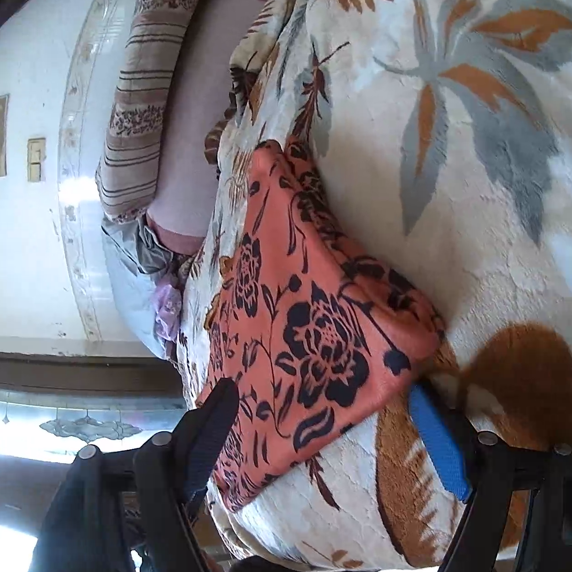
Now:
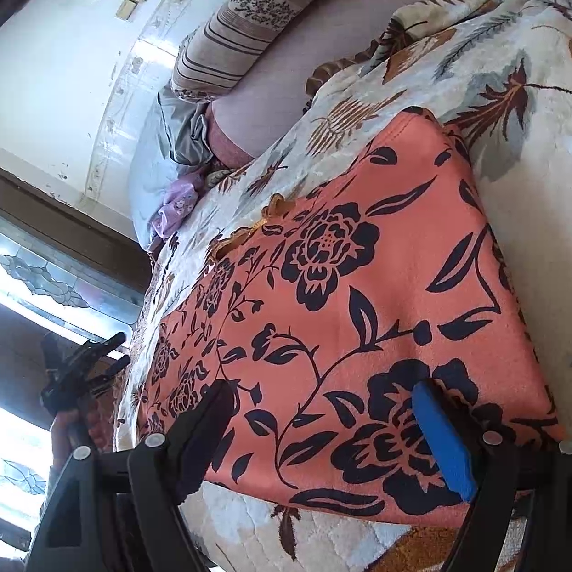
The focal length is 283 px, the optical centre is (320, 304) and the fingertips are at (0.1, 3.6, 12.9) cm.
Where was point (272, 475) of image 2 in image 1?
[276, 437]
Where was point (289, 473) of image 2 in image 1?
[284, 429]
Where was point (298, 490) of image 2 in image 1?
[292, 436]
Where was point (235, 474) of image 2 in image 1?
[265, 457]
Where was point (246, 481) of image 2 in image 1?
[271, 457]
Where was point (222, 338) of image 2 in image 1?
[229, 376]
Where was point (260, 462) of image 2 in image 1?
[270, 435]
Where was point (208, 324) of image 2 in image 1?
[222, 375]
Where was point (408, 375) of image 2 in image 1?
[302, 314]
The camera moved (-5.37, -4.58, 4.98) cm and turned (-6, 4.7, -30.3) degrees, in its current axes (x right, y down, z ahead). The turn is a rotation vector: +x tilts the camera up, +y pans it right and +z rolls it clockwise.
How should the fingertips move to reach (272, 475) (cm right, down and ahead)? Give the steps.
In image 1: (276, 437)
Lens distortion: too large to triangulate
Estimated depth ≈ 12.3 cm
Right of the camera ≈ -2.5 cm
Down from the camera ≈ 8.7 cm
From the fingertips = (right, down, depth) − fingertips = (-2.5, 8.7, 12.3) − (0.1, 3.6, 12.9) = (-2.6, 5.1, -0.6) cm
Between the fingers? no
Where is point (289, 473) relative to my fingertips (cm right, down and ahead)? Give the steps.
In image 1: (284, 429)
Lens distortion: too large to triangulate
Estimated depth ≈ 11.8 cm
Right of the camera ≈ -1.5 cm
Down from the camera ≈ 8.2 cm
From the fingertips = (right, down, depth) − fingertips = (-1.5, 8.2, 11.8) − (0.1, 3.6, 12.9) = (-1.6, 4.6, -1.1) cm
Between the fingers? no
